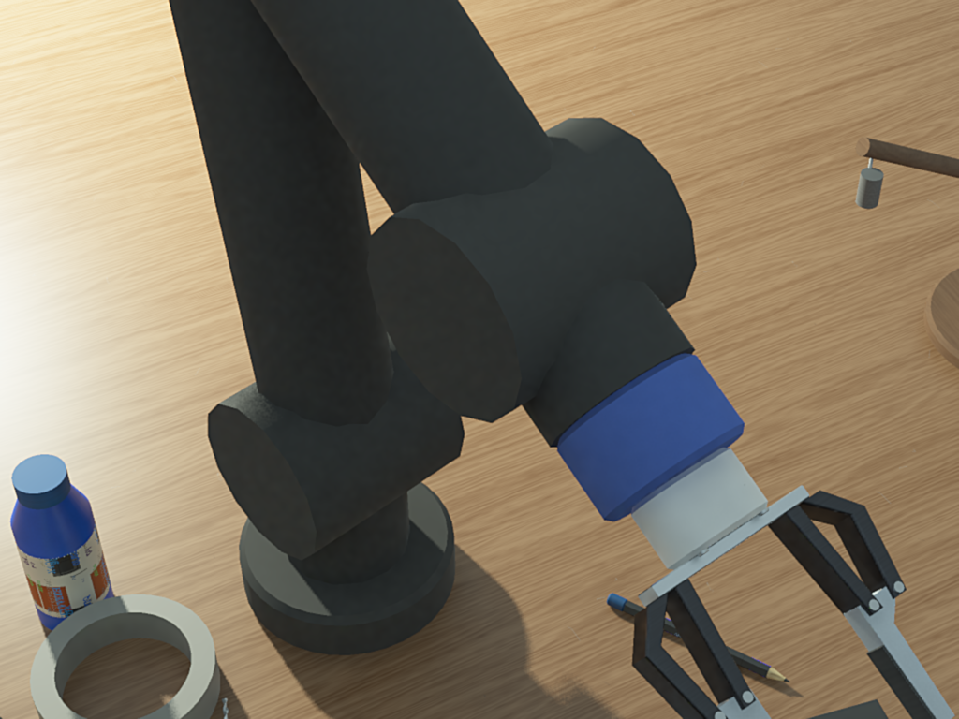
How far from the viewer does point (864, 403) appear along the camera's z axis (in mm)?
1091

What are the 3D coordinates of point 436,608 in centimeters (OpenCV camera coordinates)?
(-2.5, 14.6, 95.4)

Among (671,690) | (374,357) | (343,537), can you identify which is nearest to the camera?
(671,690)

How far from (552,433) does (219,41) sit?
9.04 inches

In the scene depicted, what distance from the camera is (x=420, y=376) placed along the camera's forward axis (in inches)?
28.35

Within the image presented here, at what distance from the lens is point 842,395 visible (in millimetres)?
1097

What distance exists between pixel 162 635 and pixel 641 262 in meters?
0.42

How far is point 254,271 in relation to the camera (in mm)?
802

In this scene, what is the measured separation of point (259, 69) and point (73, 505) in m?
0.30

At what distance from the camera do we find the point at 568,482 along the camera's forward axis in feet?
3.42

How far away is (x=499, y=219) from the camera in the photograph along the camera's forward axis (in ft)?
2.15

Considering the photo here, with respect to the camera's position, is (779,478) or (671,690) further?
(779,478)

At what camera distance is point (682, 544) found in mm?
664

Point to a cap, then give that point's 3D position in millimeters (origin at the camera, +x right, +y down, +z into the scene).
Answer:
(869,187), at (235, -103, 980)

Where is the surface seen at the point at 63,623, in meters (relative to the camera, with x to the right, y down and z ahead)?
(-0.238, 0.151, 0.932)

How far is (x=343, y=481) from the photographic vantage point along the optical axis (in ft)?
2.81

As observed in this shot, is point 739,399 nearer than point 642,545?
No

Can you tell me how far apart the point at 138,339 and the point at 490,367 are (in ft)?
1.76
